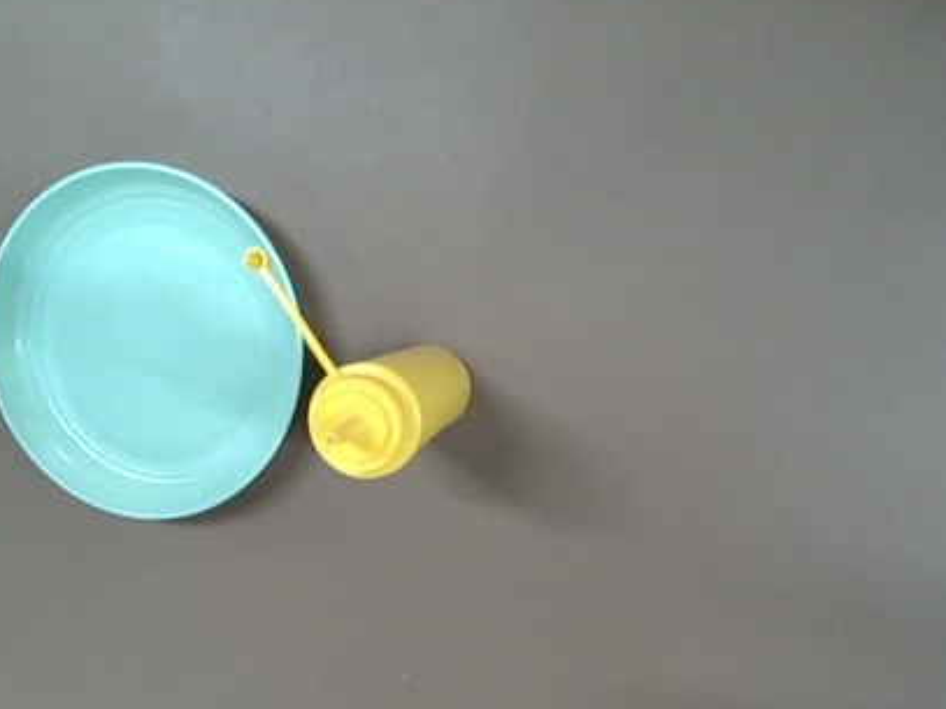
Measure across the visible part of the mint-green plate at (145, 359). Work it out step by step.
Physical span ≈ 19.8 cm
Opposite edges: (142, 163), (142, 517)
Apparent span = 517 − 163 = 354 px
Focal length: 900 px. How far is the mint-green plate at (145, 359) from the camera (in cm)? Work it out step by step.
Distance from the camera = focal length × physical span / apparent span = 900 × 19.8 / 354 = 50.3 cm
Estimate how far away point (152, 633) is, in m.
0.572
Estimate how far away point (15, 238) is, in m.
0.506
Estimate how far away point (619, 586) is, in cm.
50.0
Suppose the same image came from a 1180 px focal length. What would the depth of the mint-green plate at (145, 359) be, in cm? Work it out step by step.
Distance from the camera = focal length × physical span / apparent span = 1180 × 19.8 / 354 = 66.0 cm
